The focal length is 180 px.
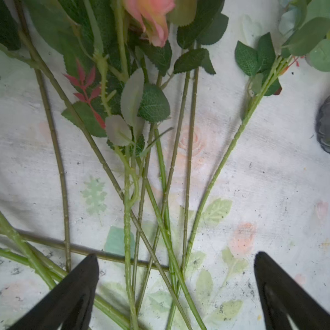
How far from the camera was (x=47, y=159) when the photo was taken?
0.560 feet

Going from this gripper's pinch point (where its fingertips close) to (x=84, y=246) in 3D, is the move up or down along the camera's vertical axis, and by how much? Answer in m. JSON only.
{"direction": "down", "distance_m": 0.026}

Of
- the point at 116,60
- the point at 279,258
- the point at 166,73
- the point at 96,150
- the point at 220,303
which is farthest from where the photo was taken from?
the point at 279,258

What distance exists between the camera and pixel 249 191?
252 mm

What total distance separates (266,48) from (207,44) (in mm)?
84

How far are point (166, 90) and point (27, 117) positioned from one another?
0.417 feet

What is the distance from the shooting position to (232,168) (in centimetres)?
23.9

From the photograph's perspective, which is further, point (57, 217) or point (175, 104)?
point (175, 104)

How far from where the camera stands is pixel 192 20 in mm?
144

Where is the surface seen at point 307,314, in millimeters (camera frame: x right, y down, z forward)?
(48, 47, 60)

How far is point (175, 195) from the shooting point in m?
0.216

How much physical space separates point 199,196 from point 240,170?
6.7 centimetres

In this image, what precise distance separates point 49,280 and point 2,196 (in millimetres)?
78

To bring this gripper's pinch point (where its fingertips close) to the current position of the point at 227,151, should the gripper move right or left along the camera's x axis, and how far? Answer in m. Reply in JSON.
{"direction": "right", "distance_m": 0.069}

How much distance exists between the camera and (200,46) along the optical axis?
0.203m

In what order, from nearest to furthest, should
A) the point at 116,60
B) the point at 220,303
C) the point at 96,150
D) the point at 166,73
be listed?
the point at 116,60, the point at 96,150, the point at 166,73, the point at 220,303

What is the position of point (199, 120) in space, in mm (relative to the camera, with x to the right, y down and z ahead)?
(42, -50, 218)

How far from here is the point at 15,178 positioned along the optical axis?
0.165 m

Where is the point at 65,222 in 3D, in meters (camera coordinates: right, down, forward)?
(-0.089, 0.048, 0.177)

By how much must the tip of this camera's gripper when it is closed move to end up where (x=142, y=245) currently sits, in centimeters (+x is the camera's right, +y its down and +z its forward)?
(-3.1, 3.4, 11.2)

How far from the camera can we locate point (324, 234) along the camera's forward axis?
1.036 ft

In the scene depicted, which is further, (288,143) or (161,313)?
(288,143)

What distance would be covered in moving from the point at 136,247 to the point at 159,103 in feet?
0.449

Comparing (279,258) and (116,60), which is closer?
(116,60)

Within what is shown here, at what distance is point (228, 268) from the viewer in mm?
251

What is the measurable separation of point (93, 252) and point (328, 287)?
1.402 ft

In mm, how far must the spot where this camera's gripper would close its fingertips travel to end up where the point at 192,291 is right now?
175
